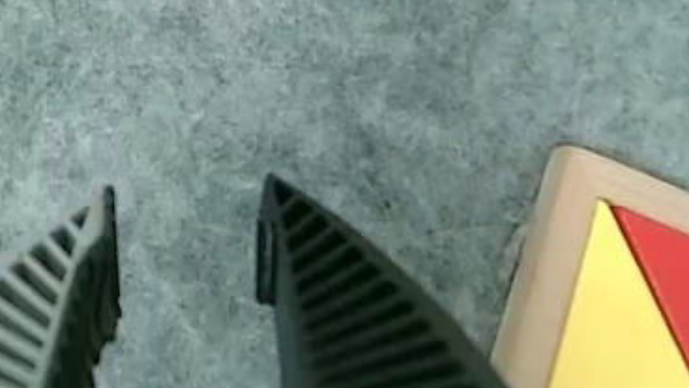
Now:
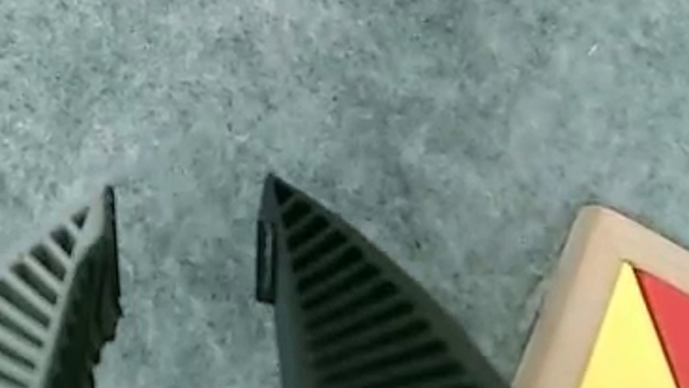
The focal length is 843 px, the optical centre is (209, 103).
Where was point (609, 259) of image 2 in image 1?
[585, 200]
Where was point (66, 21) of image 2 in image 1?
[4, 17]
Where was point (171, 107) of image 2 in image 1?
[120, 93]
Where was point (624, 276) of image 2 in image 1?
[601, 215]
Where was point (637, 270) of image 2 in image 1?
[615, 208]
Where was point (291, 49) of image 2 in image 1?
[238, 21]
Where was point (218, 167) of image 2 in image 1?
[174, 148]
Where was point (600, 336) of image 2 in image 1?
[580, 277]
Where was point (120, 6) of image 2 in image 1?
out of view
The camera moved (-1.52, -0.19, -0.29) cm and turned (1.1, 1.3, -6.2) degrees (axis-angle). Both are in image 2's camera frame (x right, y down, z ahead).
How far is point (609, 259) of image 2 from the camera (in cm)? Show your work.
In image 1: (585, 200)
Lens distortion: small
Without the rotation = (585, 200) rotated by (-1.1, -1.3, 6.2) degrees = (550, 254)
Disparity in x = 550 - 609 = -59 px
Pixels from centre = 550 - 209 = 341 px
Depth = (focal length * move right - pixels from centre * move ahead) / disparity = (843 * (-1.52) - 341 * (-0.29)) / (-59) = (-1281.36 - (-98.89)) / (-59) = -1182.47 / (-59) = 20.0 cm
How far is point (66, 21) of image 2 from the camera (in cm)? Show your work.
In image 1: (4, 17)
Lens distortion: small
Without the rotation = (4, 17) rotated by (-1.1, -1.3, 6.2) degrees = (-6, 10)
Disparity in x = -6 - 66 = -72 px
Pixels from centre = -6 - 209 = -215 px
Depth = (focal length * move right - pixels from centre * move ahead) / disparity = (843 * (-1.52) - (-215) * (-0.29)) / (-72) = (-1281.36 - 62.35) / (-72) = -1343.71 / (-72) = 18.7 cm
